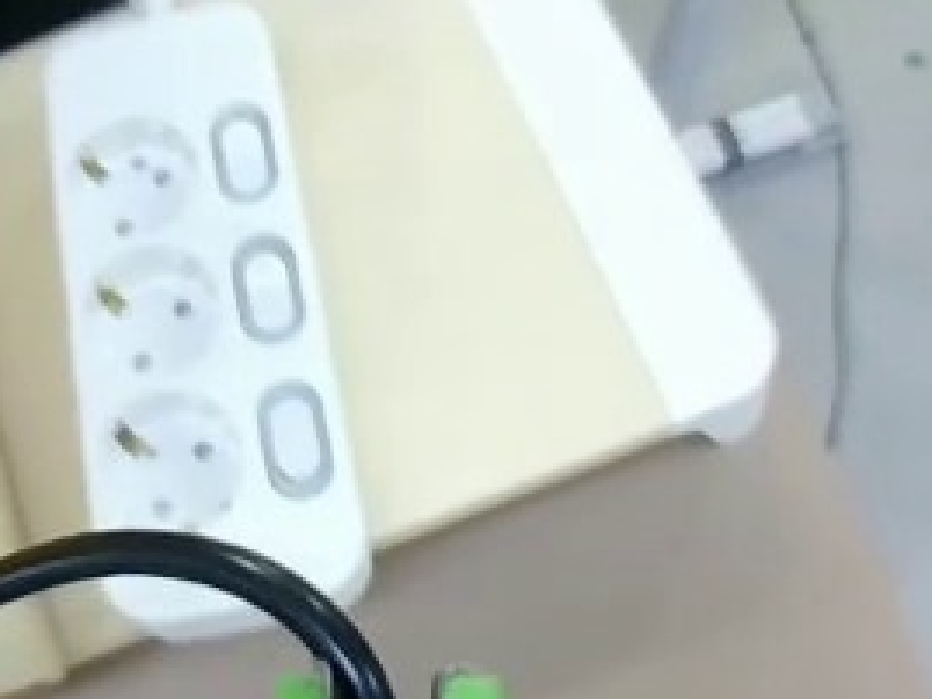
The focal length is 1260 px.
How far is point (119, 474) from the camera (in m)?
0.326
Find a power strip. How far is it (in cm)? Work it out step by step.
Location: (203, 314)
Opposite edges: (66, 336), (321, 295)
Size in pixels = sqrt((321 - 66)^2 + (336 - 295)^2) = 258 px
Actual size: about 7.2 cm
Depth = focal length * actual size / size in pixels = 1260 * 7.2 / 258 = 35.2 cm
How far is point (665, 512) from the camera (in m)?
0.401
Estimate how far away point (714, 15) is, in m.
1.072
